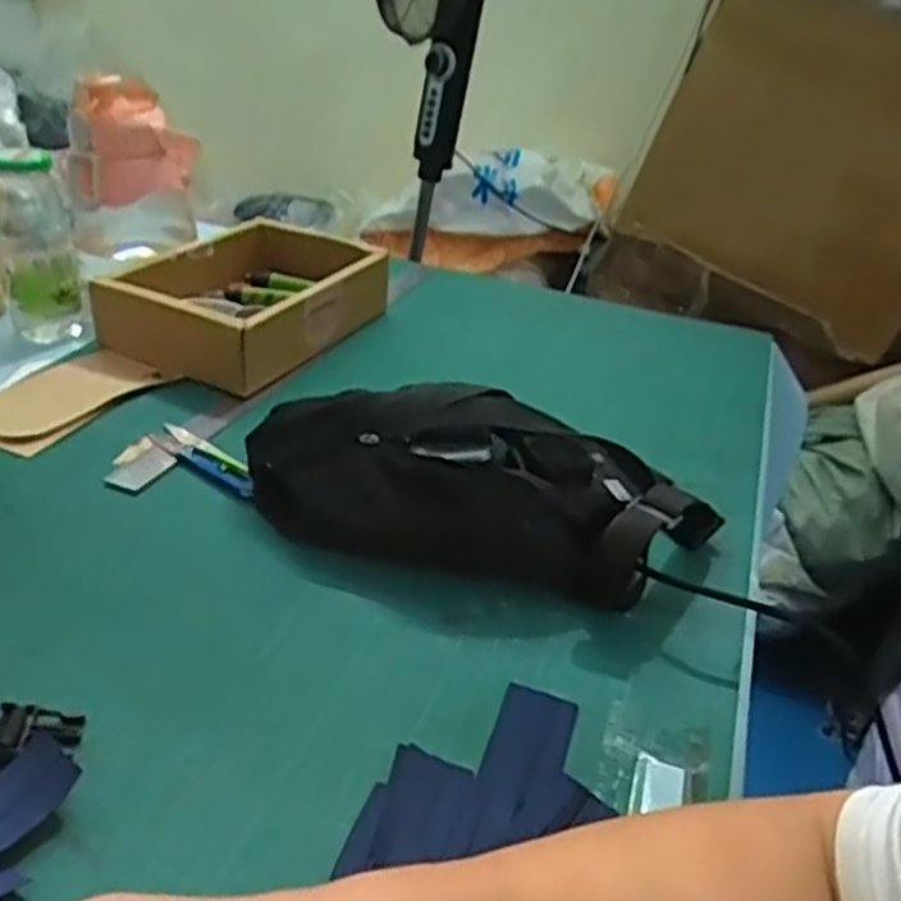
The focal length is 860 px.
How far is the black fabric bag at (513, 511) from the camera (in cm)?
59.0
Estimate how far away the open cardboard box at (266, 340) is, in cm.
83.2
